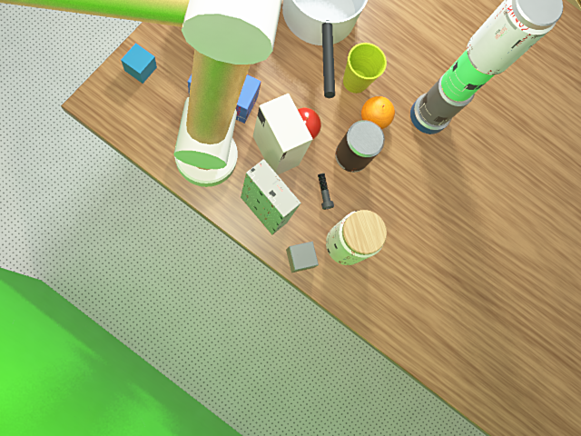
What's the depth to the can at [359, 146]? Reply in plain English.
The depth is 103.1cm.
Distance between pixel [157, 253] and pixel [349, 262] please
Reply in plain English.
The distance is about 89.6cm.
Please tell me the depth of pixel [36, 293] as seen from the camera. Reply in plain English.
The camera is 139.1cm from pixel [36, 293].
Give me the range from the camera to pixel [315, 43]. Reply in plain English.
Approximately 117.6cm.
